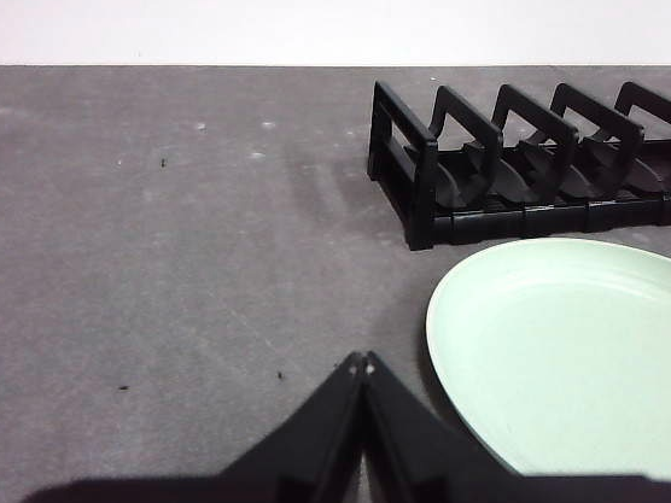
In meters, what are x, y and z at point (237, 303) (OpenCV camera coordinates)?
(-0.056, 0.030, 0.315)

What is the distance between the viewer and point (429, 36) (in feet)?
2.36

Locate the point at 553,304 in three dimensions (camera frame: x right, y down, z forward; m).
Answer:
(0.127, 0.031, 0.314)

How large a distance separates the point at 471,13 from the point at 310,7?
0.690ft

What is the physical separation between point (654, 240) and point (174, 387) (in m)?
0.34

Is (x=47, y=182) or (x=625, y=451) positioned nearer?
(x=625, y=451)

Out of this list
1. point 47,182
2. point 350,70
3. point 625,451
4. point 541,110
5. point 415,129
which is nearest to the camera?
point 625,451

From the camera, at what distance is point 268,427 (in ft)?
0.80

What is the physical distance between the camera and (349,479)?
108 mm

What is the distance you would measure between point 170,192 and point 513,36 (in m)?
0.54

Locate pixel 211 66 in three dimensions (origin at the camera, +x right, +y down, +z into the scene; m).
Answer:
(-0.150, -0.224, 0.680)

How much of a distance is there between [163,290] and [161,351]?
5.0 centimetres

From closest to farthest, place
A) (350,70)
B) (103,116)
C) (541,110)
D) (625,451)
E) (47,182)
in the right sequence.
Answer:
(625,451)
(541,110)
(47,182)
(103,116)
(350,70)

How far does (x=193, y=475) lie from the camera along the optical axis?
22.5 centimetres

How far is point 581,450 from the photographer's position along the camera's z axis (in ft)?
0.78

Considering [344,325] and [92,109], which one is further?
[92,109]

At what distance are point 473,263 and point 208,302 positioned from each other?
0.15 metres

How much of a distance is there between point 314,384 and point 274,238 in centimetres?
13.3

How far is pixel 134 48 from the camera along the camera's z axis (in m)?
0.67

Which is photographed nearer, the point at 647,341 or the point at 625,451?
the point at 625,451

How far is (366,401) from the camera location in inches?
4.19

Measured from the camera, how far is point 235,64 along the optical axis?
0.69 m

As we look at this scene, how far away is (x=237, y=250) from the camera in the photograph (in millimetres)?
360
